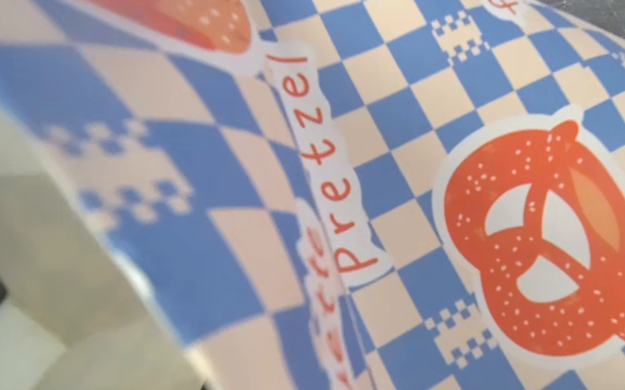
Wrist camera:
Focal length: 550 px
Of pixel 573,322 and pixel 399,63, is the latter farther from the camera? Yes
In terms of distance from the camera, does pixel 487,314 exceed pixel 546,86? No
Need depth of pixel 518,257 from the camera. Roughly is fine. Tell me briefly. 159 mm.
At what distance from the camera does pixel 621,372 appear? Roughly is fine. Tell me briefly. Roughly 141 mm from the viewpoint.
